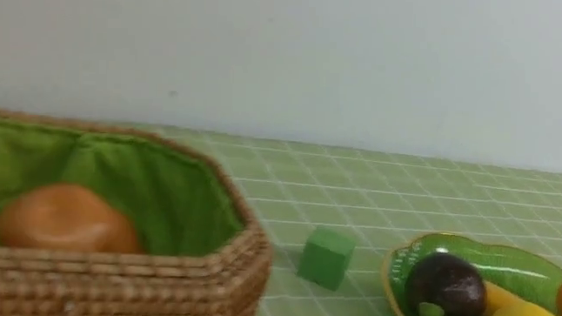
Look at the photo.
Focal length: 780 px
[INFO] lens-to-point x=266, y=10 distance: 0.805 meters
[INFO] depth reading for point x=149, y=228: 0.488 meters
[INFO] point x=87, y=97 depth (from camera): 0.794 meters
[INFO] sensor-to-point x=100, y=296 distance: 0.341 meters
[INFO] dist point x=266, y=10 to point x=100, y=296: 0.512 meters
